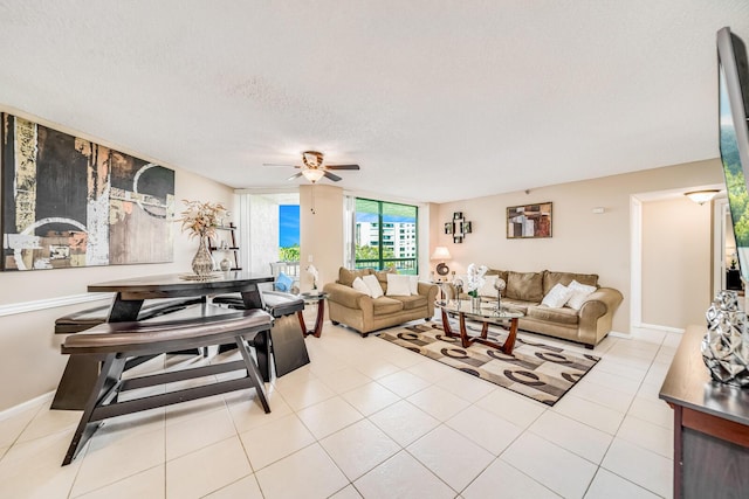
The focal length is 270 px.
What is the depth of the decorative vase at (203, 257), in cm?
233.6
